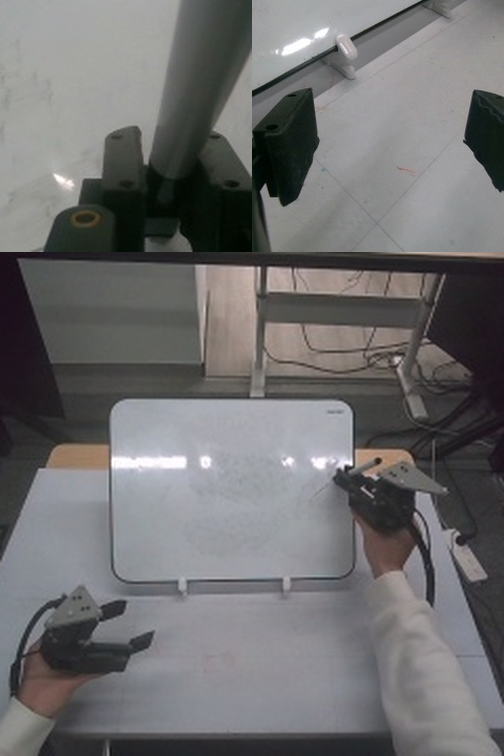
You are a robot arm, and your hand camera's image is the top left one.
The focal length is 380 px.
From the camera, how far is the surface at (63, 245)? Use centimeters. About 6.2 cm
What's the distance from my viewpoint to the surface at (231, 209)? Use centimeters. About 7.3 cm
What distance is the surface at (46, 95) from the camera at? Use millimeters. About 158 mm
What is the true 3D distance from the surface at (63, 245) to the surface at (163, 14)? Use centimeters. About 11.6 cm
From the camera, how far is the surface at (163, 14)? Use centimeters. About 15.5 cm
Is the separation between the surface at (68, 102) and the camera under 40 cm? Yep
